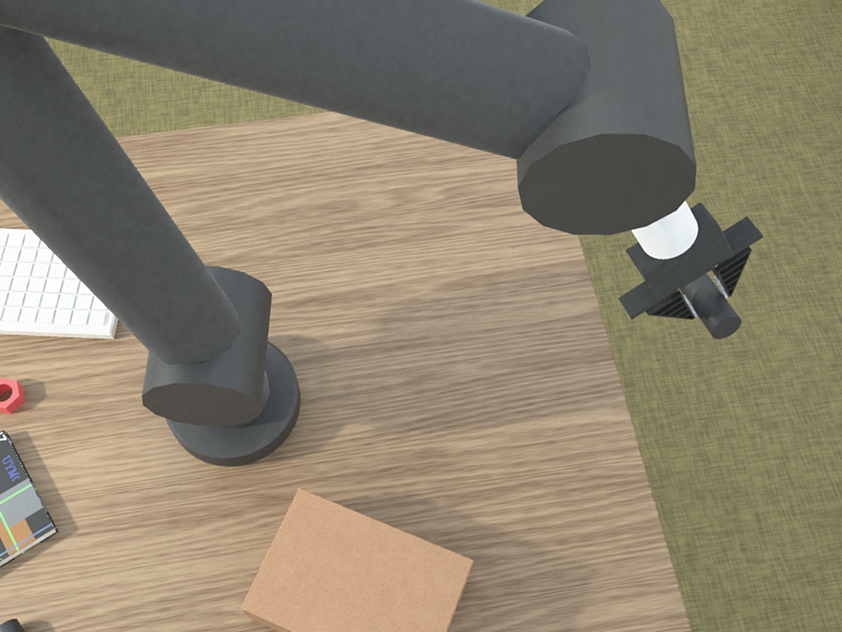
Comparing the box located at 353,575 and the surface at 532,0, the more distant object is the surface at 532,0.
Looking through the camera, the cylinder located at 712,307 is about 0.74 metres away.
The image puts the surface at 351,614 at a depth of 0.82 metres.
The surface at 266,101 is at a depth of 2.13 metres.
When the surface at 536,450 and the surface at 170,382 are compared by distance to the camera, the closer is the surface at 170,382.
